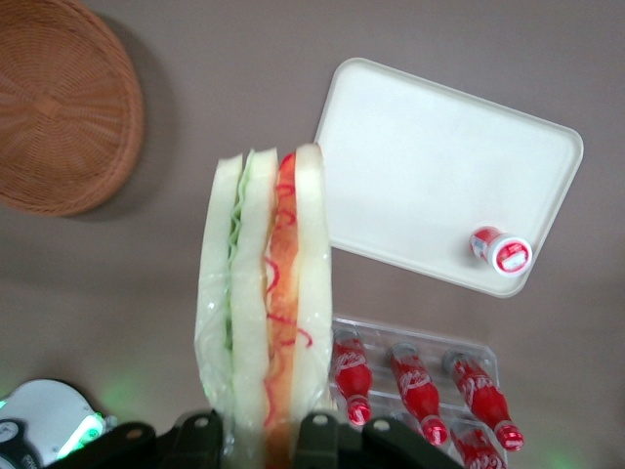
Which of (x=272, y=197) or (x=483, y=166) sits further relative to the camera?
(x=483, y=166)

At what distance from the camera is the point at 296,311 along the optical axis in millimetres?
133

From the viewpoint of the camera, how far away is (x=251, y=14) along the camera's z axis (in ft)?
1.712

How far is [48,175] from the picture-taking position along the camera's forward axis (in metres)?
0.554

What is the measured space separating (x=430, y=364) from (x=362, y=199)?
0.306 m

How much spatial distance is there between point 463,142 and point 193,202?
41.4 cm

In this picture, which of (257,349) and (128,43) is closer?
(257,349)

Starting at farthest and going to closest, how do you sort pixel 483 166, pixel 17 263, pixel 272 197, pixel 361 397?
pixel 17 263
pixel 483 166
pixel 361 397
pixel 272 197

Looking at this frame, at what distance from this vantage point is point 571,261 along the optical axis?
59.8 cm

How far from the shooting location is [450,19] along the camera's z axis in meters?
0.521

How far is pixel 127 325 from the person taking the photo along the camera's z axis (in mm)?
627

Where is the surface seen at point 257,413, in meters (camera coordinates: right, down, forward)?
(-0.018, 0.055, 0.119)

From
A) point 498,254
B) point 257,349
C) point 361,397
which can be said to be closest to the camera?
point 257,349

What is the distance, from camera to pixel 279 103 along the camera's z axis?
547 mm

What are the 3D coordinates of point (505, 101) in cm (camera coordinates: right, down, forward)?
(27.5, -20.0, 54.3)

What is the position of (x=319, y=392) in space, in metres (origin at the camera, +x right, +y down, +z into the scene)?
(0.002, 0.050, 0.125)

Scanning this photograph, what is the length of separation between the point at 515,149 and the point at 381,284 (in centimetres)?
28.5

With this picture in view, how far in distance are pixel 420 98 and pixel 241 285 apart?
495 mm

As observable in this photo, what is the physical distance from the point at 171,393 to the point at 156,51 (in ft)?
1.797

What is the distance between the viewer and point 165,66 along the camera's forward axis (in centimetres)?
53.7

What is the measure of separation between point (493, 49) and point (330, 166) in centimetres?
28.0

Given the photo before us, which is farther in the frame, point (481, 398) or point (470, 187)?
point (470, 187)

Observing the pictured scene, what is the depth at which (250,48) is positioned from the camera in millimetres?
531
